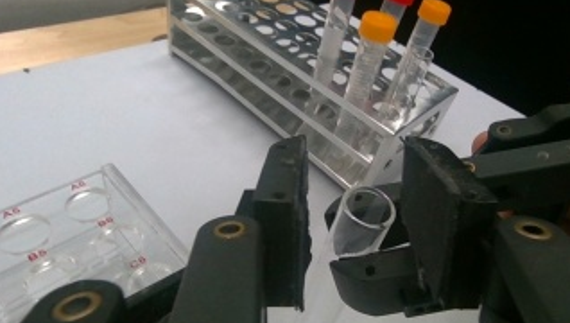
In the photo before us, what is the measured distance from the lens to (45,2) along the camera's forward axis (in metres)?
1.845

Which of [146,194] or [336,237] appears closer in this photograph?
[336,237]

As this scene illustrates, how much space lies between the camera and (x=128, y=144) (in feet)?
0.968

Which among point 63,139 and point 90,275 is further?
point 63,139

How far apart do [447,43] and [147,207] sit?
1.026m

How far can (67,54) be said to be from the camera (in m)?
0.397

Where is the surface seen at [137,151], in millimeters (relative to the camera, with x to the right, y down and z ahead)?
(-106, -7, 291)

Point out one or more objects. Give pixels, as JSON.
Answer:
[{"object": "clear tube", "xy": [357, 225]}]

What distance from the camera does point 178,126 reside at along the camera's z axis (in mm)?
319

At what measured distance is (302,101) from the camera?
296 mm

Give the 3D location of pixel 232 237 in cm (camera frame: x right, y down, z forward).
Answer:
(-1.0, 1.4, 7.3)

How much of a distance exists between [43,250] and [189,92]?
0.224 meters

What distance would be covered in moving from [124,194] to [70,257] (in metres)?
0.033

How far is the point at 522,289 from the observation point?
0.189 ft

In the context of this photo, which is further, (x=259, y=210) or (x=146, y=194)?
(x=146, y=194)

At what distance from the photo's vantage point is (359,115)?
25.3 cm

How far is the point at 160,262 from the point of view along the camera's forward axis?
15.4 centimetres

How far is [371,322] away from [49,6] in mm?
2111
